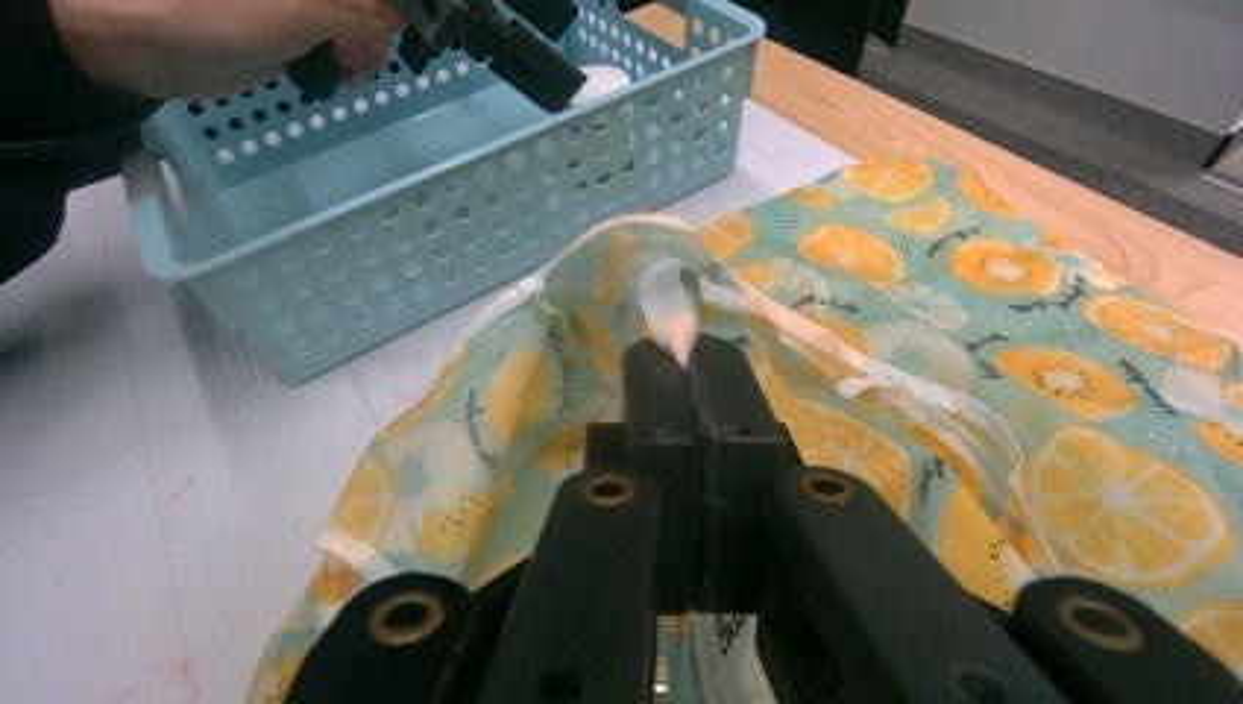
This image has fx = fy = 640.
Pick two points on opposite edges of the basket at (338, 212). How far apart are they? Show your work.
Real size ≈ 27.8 cm
Edge pixels: (146, 264), (740, 116)
Size in pixels = √((740 - 146)² + (264 - 116)²) = 612 px
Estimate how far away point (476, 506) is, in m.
0.186
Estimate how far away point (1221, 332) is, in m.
0.293
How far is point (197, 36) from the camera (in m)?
0.262
